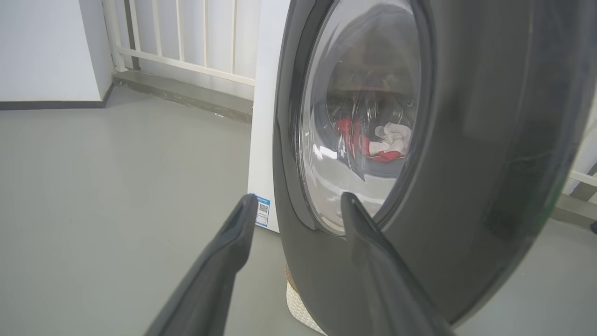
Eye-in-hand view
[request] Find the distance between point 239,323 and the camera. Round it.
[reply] 50 cm.
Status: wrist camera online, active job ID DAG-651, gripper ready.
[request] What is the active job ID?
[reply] DAG-651
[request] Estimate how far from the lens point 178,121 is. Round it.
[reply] 128 cm.
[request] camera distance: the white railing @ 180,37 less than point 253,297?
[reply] Nope.
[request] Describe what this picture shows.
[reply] A gripper is in front of a front-loading washing machine with its dark-rimmed door open, with red and white fabric visible through the door glass and pale railings behind.
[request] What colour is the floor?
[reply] Grey
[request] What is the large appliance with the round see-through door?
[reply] A washing machine
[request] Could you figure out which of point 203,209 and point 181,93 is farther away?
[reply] Point 181,93.
